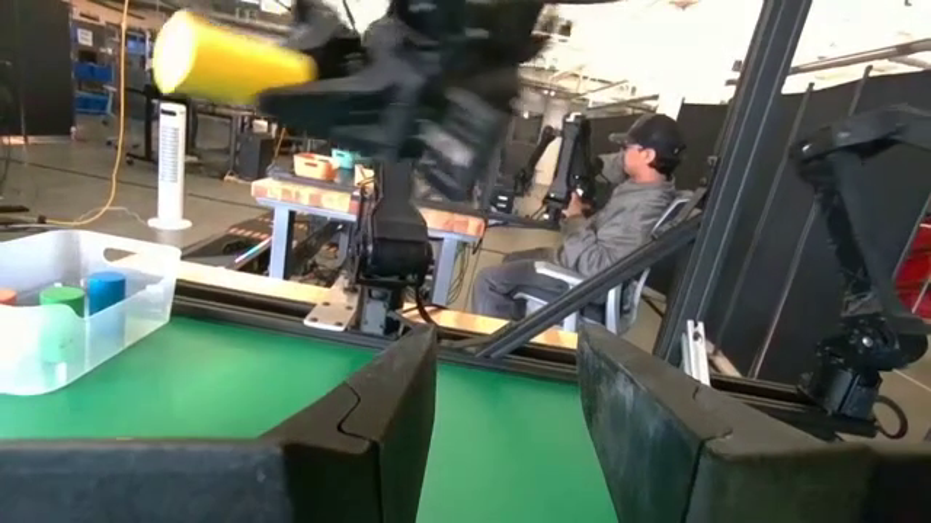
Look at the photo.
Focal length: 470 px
Work out how much the end effector should move sideways and vertically to point at the cylinder seen at <218, 64>. Use centimetres.
Left by 12.5 centimeters and up by 6.9 centimeters
how much further does the gripper need to advance to be level with the cylinder seen at <218, 64>
Use centimetres.
Roughly 13.5 centimeters
